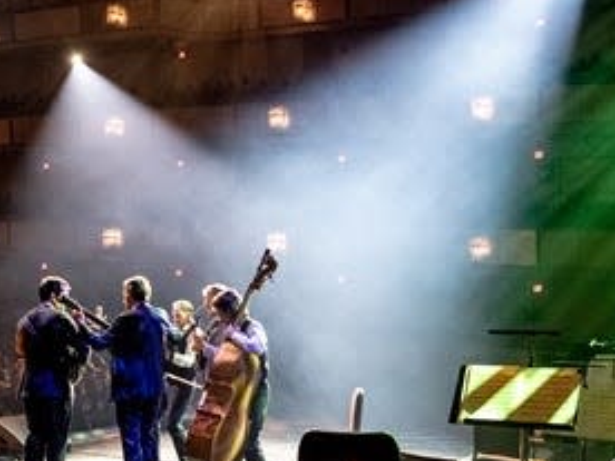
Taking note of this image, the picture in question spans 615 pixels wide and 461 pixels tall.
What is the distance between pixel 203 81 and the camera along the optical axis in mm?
21783

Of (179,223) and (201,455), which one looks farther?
(179,223)

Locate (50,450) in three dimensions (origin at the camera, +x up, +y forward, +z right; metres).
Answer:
(-1.86, 6.96, -2.17)

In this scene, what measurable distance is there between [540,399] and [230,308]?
3229 mm

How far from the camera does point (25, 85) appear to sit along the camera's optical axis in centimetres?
2323

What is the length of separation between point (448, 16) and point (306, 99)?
361 centimetres

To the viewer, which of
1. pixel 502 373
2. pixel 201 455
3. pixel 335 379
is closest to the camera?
pixel 502 373

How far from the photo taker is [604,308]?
1627 cm

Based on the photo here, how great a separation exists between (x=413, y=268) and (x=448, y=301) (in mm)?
1036

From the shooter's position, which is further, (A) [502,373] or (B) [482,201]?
(B) [482,201]

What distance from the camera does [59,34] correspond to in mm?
22546

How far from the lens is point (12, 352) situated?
1304 cm

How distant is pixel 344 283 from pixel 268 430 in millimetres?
6141

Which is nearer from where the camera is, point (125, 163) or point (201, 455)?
point (201, 455)

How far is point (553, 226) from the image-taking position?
55.9 ft

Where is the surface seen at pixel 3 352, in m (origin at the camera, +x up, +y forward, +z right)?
(-1.91, 12.93, -4.73)

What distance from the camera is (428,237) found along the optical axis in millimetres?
17928

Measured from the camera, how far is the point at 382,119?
18.9 meters

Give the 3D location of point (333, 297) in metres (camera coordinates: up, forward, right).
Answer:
(-1.44, 18.10, 0.53)

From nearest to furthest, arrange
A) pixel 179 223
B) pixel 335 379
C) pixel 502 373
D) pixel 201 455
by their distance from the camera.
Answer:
pixel 502 373, pixel 201 455, pixel 335 379, pixel 179 223

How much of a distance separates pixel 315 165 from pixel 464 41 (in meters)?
4.17

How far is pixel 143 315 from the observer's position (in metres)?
6.68

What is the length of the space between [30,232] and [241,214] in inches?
242
